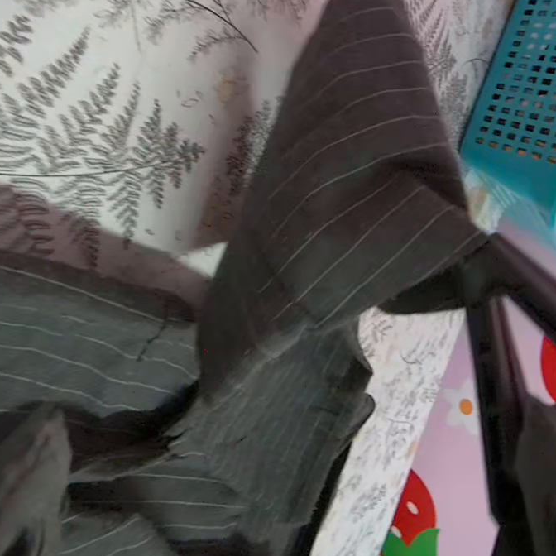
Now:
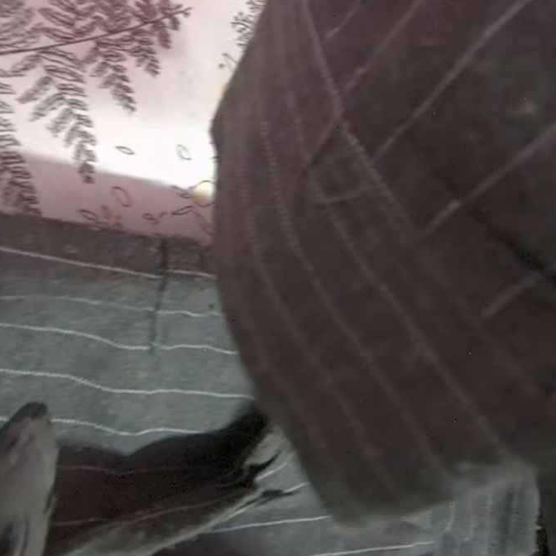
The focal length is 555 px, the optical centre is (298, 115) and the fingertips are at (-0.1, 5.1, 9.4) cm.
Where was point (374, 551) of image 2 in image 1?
[209, 506]
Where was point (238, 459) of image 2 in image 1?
[160, 431]
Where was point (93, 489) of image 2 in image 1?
[82, 437]
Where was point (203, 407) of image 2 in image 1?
[149, 395]
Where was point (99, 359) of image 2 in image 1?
[110, 360]
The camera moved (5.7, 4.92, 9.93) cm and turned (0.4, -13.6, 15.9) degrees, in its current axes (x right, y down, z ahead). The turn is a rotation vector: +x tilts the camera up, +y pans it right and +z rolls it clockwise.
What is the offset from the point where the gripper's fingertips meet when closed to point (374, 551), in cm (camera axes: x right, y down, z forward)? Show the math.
Match in image 1: (209, 506)
Lens distortion: small, but non-square pixels can throw off triangulation
Depth ≈ 22.5 cm
Right of the camera ≈ 3.1 cm
Down from the camera ≈ 16.5 cm
From the fingertips = (right, down, depth) - fingertips = (3.1, 16.5, 22.5) - (-0.1, 5.1, 9.4) = (3.2, 11.4, 13.1) cm
Is that point where the fingertips would close? no
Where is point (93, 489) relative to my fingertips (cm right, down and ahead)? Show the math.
Match in image 1: (82, 437)
Lens distortion: small
Corrected for the turn = (82, 437) rotated by (-0.4, 13.6, -15.9) degrees = (312, 456)
Disparity in x = 312 - 93 = 219 px
Pixels from centre = 312 - 298 = 14 px
Depth = (focal length × move right - pixels from centre × move ahead) / disparity = (555 × 5.7 - 14 × 9.93) / 219 = (3163.5 - 139.02) / 219 = 3024.48 / 219 = 13.8 cm
Right of the camera ≈ -5.1 cm
Down from the camera ≈ 8.7 cm
From the fingertips = (right, down, depth) - fingertips = (-5.1, 8.7, 13.8) - (-0.1, 5.1, 9.4) = (-5.0, 3.6, 4.4) cm
Is that point where the fingertips would close? no
